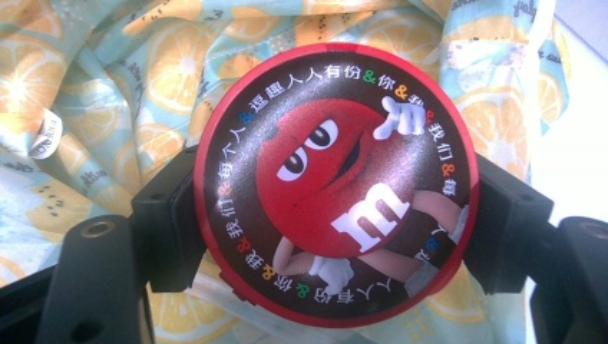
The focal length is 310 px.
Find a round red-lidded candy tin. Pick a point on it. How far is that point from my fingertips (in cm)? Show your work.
Where the fingertips would meet: pixel (331, 177), depth ≈ 11.2 cm
Round red-lidded candy tin: pixel (336, 197), depth ≈ 8.0 cm
Ahead = object depth − fingertip depth = 8.0 − 11.2 = -3.2 cm
Right of the fingertips ≈ -0.2 cm
Down from the fingertips ≈ 0.4 cm
Straight-line distance = √(ahead² + right² + down²) = √((-3.2)² + (-0.2)² + 0.4²) = 3.2 cm
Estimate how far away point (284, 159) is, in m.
0.079
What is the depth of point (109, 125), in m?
0.149
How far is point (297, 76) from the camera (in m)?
0.077
